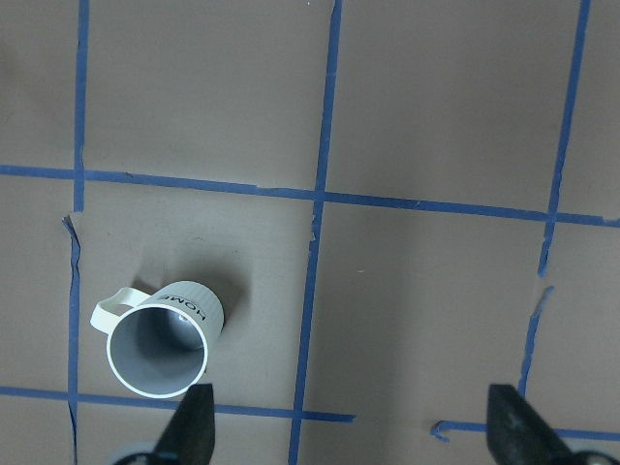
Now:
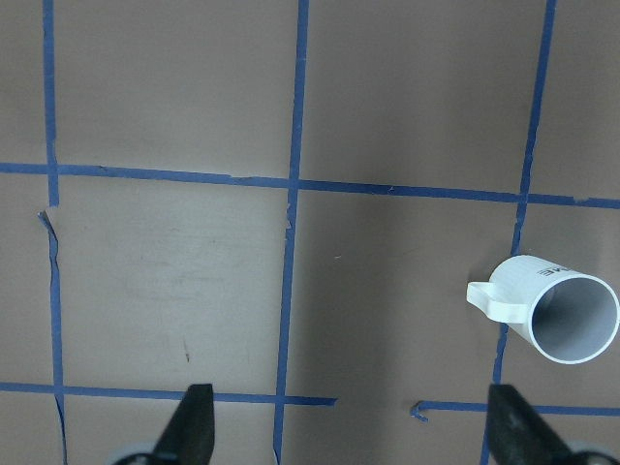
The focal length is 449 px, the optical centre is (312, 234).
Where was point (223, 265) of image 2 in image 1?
[245, 276]
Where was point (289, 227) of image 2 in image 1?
[313, 239]
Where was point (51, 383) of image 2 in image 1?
[66, 390]
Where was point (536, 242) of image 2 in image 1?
[563, 262]
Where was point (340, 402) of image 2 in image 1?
[358, 419]
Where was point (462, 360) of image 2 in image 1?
[485, 381]
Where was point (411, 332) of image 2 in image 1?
[433, 351]
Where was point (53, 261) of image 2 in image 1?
[75, 266]
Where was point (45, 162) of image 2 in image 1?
[71, 167]
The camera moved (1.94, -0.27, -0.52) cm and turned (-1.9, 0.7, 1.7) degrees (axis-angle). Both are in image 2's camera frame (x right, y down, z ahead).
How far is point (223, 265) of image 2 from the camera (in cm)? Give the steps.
Same point in image 1: (245, 276)
Lens distortion: small
Without the rotation = (245, 276) rotated by (1.9, -0.7, -1.7) degrees = (241, 263)
Disparity in x = 241 - 223 = 18 px
Pixels from centre = 241 - 312 = -71 px
Depth = (focal length × move right - pixels from centre × move ahead) / disparity = (449 × 1.94 - (-71) × (-0.52)) / 18 = (871.06 - 36.92) / 18 = 834.14 / 18 = 46.3 cm
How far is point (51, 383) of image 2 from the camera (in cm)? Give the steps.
Same point in image 1: (66, 390)
Lens distortion: small
Without the rotation = (66, 390) rotated by (1.9, -0.7, -1.7) degrees = (66, 382)
Disparity in x = 66 - 51 = 15 px
Pixels from centre = 66 - 312 = -246 px
Depth = (focal length × move right - pixels from centre × move ahead) / disparity = (449 × 1.94 - (-246) × (-0.52)) / 15 = (871.06 - 127.92) / 15 = 743.14 / 15 = 49.5 cm
